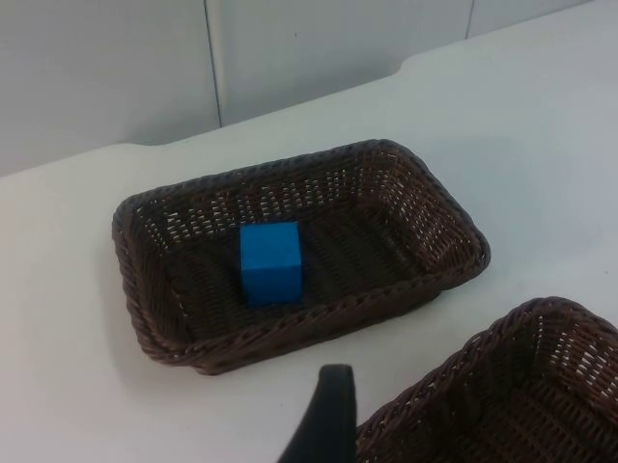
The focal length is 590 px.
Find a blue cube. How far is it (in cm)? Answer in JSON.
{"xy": [268, 245], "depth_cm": 49.4}
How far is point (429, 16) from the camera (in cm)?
83.4
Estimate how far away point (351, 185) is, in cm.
60.2
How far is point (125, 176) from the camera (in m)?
0.662
